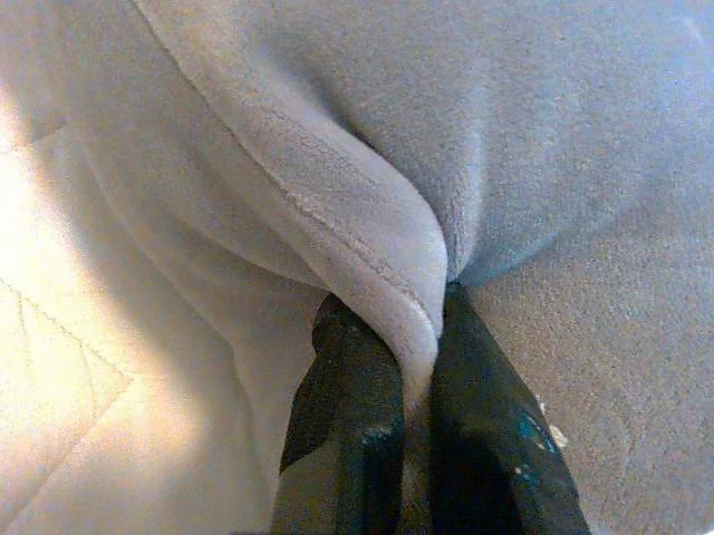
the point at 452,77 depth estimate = 7.2 cm
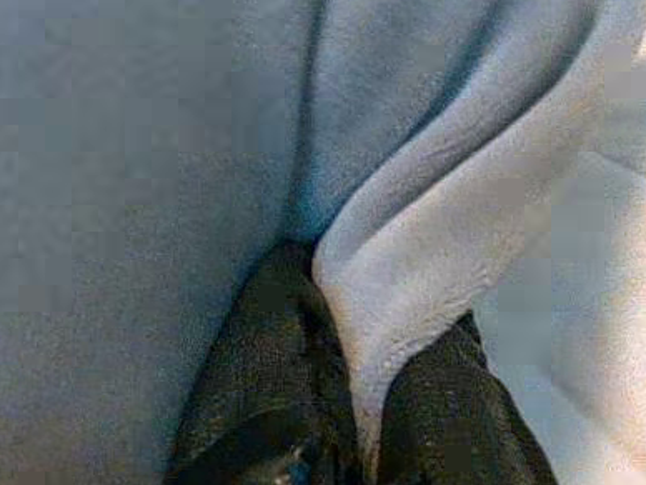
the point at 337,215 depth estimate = 8.7 cm
